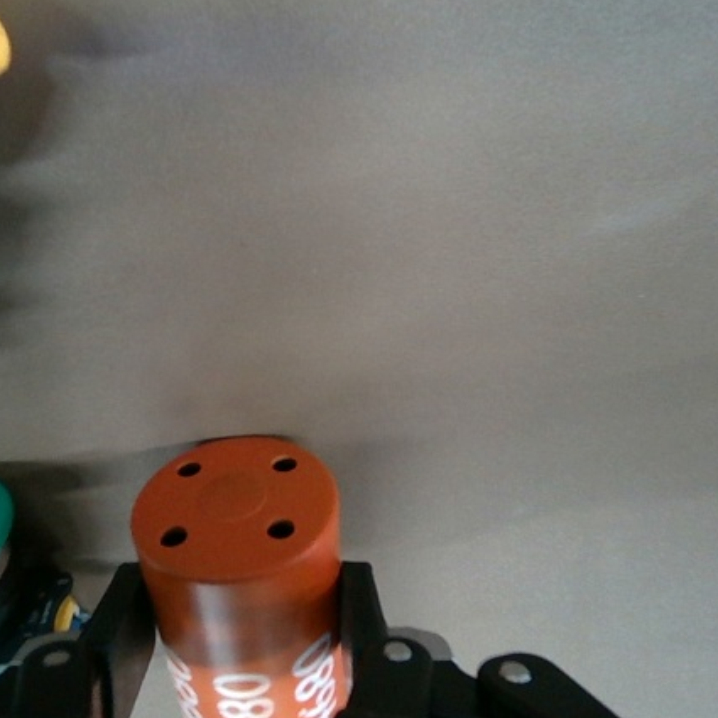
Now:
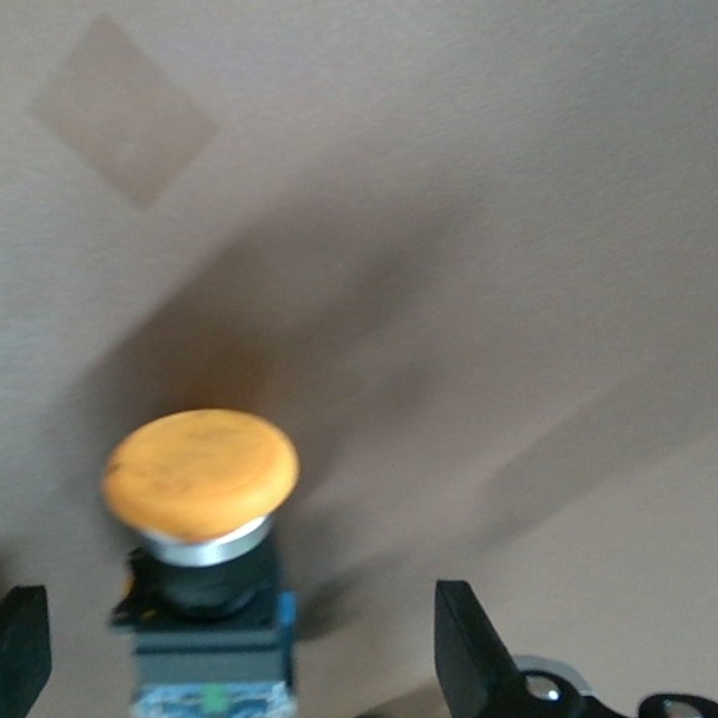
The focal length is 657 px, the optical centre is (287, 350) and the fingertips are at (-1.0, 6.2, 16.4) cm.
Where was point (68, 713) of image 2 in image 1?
out of view
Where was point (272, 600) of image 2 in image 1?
out of view
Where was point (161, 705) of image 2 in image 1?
out of view
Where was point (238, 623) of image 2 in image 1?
out of view
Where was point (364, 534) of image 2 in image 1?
[65, 249]
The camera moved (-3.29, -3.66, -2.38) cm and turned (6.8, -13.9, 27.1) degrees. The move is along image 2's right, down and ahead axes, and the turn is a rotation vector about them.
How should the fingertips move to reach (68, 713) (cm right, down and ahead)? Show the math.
Match in image 1: out of view, so can't triangulate
Estimated depth: about 18.7 cm
Right of the camera: about -6.3 cm
Down from the camera: about 10.5 cm
Offset = (right, down, depth) - fingertips = (-6.3, 10.5, 18.7) - (-1.0, 6.2, 16.4) = (-5.3, 4.3, 2.3) cm
Is that point where the fingertips would close? no
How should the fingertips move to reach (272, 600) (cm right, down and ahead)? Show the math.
Match in image 1: out of view, so can't triangulate
Estimated depth: about 14.6 cm
Right of the camera = (x - centre x) * depth / focal length = (272 - 287) * 14.6 / 657 = -0.3 cm
Down from the camera = (y - centre y) * depth / focal length = (600 - 350) * 14.6 / 657 = 5.6 cm
Offset = (right, down, depth) - fingertips = (-0.3, 5.6, 14.6) - (-1.0, 6.2, 16.4) = (0.7, -0.6, -1.8) cm
Is that point where the fingertips would close? yes
